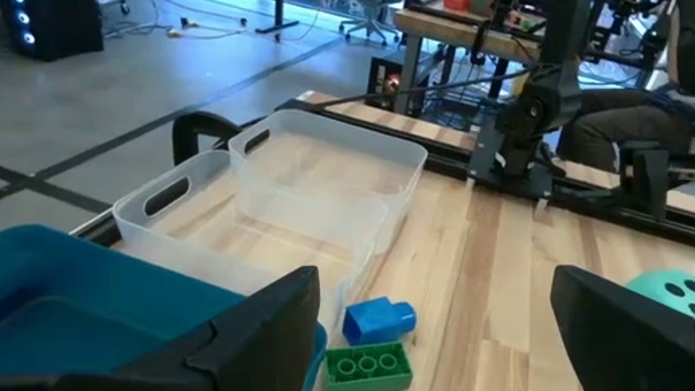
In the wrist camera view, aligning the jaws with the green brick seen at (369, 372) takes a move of four centimetres to the left and seventeen centimetres down.
